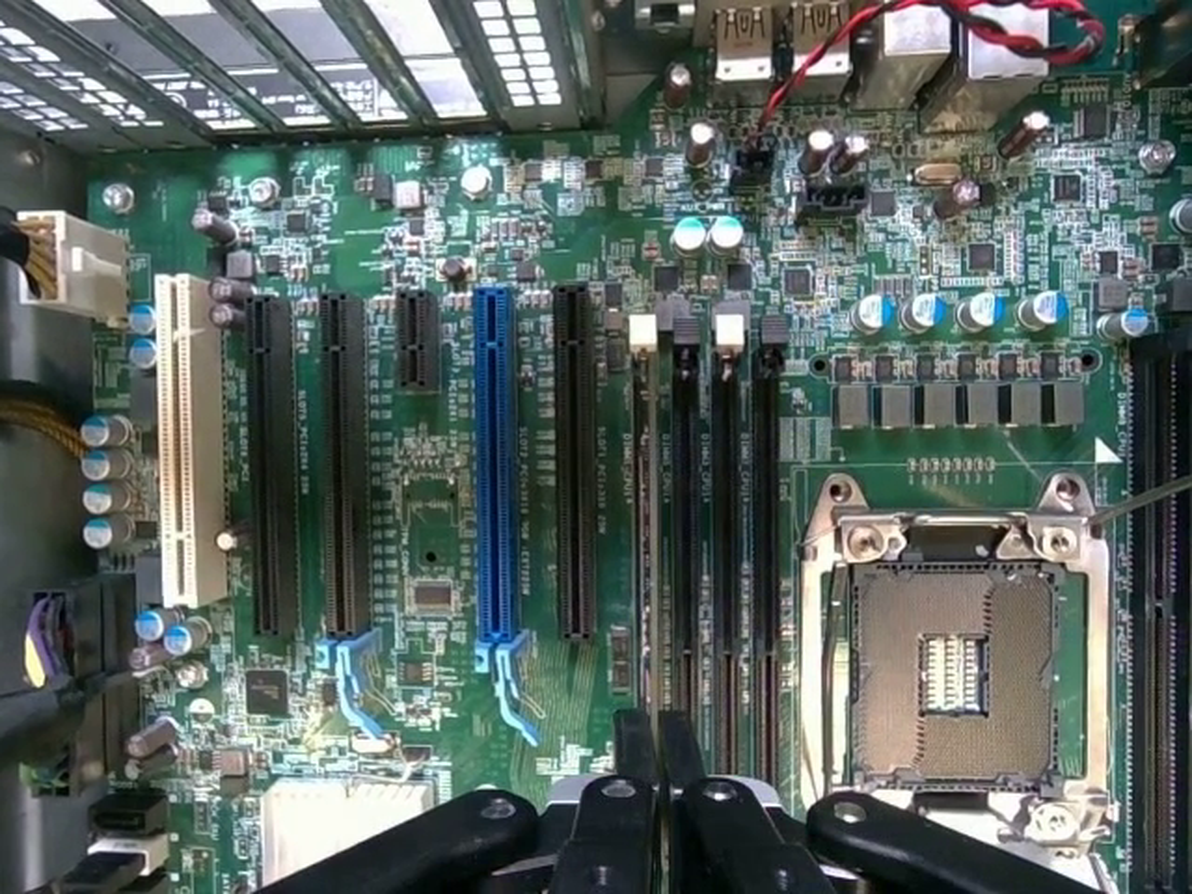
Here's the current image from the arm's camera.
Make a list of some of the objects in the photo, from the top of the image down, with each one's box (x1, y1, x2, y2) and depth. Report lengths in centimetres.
- cylindrical capacitor: [996, 110, 1050, 160], 17.6 cm
- cylindrical capacitor: [685, 121, 717, 168], 17.7 cm
- cylindrical capacitor: [799, 129, 836, 177], 17.5 cm
- cylindrical capacitor: [933, 179, 980, 220], 17.4 cm
- cylindrical capacitor: [192, 209, 238, 246], 18.8 cm
- cylindrical capacitor: [708, 216, 745, 257], 18.2 cm
- white PCI slot: [155, 274, 229, 609], 18.6 cm
- black RAM slot: [553, 285, 596, 641], 18.5 cm
- cylindrical capacitor: [1015, 291, 1069, 332], 17.6 cm
- cylindrical capacitor: [955, 291, 1004, 333], 17.7 cm
- cylindrical capacitor: [900, 292, 944, 333], 17.9 cm
- black PCIe slot: [318, 294, 371, 639], 18.9 cm
- cylindrical capacitor: [849, 294, 894, 335], 18.0 cm
- black PCIe slot: [246, 296, 300, 635], 19.0 cm
- cylindrical capacitor: [1097, 307, 1151, 343], 17.4 cm
- cylindrical capacitor: [80, 449, 134, 482], 19.4 cm
- cylindrical capacitor: [82, 481, 134, 516], 19.5 cm
- cylindrical capacitor: [82, 514, 136, 549], 19.7 cm
- cylindrical capacitor: [134, 607, 184, 643], 19.5 cm
- cylindrical capacitor: [162, 616, 210, 657], 19.5 cm

